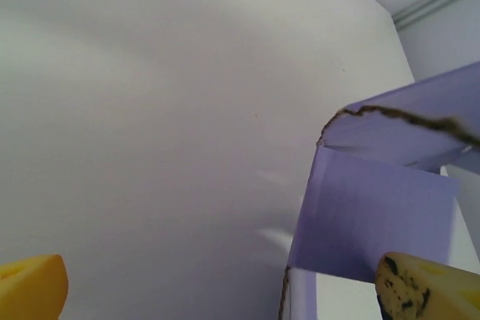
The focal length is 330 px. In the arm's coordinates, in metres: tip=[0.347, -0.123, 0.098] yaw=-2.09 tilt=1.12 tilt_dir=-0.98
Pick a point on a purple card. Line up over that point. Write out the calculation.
Purple card: at (367, 208)
Where the gripper would land: (95, 287)
Gap right in the picture ≈ 0.048 m
Gap up in the picture ≈ 0.023 m
Picture right, in the arm's axes = (cos(yaw), sin(yaw)) = (cos(-2.09), sin(-2.09)) = (-0.496, -0.868)
Picture up, in the arm's axes = (-sin(yaw), cos(yaw)) = (0.868, -0.496)
Move = gap right × picture right + gap up × picture up = 0.048 × (-0.496, -0.868) + 0.023 × (0.868, -0.496) = (-0.004, -0.053) m
New position = tip + move = (0.347, -0.123) + (-0.004, -0.053) = (0.343, -0.176) m
Length of the move = √((-0.004)² + (-0.053)²) = 0.053 m
Lined up before moving (within 0.02 m)? 0.053 ≥ 0.02, so no
